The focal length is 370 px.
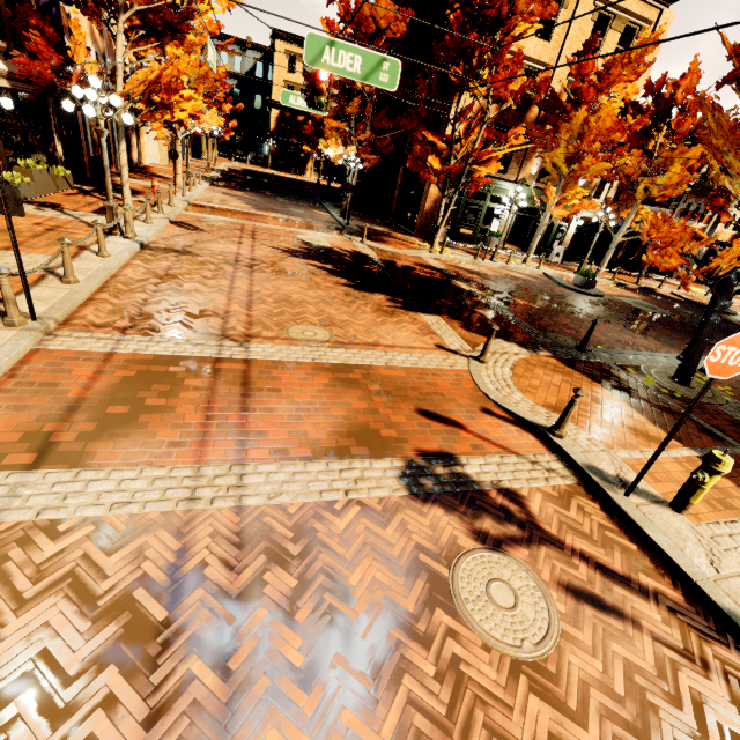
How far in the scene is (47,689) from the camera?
7.82 feet

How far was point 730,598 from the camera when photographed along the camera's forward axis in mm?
3865

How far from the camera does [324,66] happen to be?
6.48 meters

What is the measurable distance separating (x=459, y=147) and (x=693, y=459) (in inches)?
770

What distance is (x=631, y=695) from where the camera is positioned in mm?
3020

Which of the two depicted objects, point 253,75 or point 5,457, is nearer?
point 5,457

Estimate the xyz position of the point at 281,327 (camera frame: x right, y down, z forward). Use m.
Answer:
(-1.86, -0.89, 7.78)

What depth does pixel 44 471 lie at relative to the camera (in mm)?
3734

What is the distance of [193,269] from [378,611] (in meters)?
9.43

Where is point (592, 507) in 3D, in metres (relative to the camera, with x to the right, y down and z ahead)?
(2.93, 1.81, 4.88)

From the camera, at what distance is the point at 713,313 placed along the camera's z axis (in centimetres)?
852

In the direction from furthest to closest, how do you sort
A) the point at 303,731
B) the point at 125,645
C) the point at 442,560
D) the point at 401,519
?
the point at 401,519
the point at 442,560
the point at 125,645
the point at 303,731

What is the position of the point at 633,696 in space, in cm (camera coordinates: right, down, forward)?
(214, 266, 301)

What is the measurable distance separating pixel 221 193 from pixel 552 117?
62.2ft

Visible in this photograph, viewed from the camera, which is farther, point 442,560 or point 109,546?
point 442,560

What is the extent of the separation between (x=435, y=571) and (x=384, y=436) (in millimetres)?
1998

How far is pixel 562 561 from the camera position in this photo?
4.03m

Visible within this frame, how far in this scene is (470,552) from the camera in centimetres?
389

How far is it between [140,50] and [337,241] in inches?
355

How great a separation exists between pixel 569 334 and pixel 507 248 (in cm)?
1583

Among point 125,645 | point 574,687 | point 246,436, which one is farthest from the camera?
point 246,436

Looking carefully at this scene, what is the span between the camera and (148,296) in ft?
25.7

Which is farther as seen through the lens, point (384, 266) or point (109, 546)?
point (384, 266)
